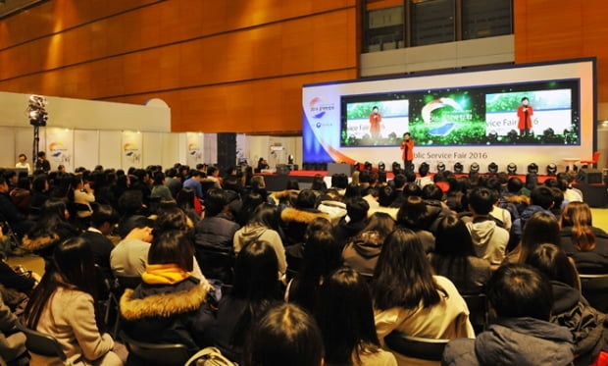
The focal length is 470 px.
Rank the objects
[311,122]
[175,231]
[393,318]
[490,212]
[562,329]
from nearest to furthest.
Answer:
[562,329] < [393,318] < [175,231] < [490,212] < [311,122]

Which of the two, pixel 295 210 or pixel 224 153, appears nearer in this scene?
pixel 295 210

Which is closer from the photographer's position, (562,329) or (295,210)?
(562,329)

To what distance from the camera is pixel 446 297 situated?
208 centimetres

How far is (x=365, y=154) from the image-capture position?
15.0 meters

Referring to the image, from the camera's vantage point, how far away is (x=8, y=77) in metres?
25.8

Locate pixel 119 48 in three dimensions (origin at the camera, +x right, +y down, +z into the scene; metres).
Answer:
(-8.26, -6.00, 21.17)

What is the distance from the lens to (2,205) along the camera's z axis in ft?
19.1

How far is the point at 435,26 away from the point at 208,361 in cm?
1503

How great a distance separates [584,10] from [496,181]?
9.14 metres

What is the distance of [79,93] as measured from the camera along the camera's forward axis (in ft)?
74.0

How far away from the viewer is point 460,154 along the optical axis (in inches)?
525

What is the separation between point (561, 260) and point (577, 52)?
12.5 metres

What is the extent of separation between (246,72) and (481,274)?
16446mm

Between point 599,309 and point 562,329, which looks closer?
point 562,329

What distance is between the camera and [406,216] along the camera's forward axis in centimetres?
351

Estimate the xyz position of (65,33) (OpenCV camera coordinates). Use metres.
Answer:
(-11.61, -7.24, 23.03)

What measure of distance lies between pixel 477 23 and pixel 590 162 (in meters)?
5.35

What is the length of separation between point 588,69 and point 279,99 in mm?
9692

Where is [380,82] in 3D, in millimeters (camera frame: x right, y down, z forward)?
(2361, -3067, 14531)

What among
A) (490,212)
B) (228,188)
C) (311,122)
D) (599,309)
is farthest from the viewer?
(311,122)

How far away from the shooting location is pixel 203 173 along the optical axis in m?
8.15

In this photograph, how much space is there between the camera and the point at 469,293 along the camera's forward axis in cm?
259
